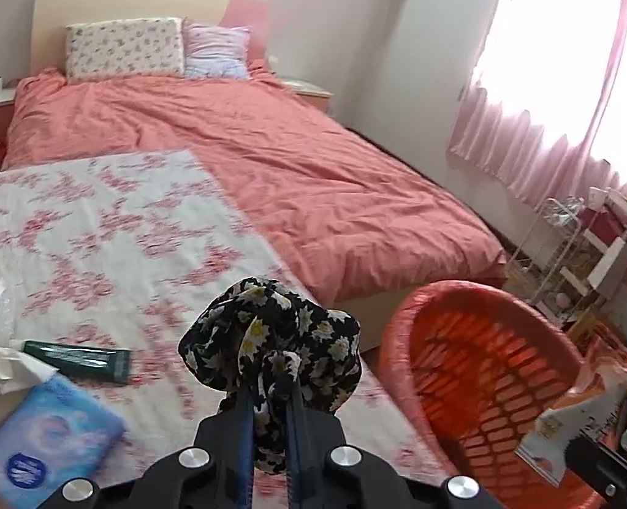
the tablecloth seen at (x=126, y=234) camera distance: 30 cm
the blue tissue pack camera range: 13 cm
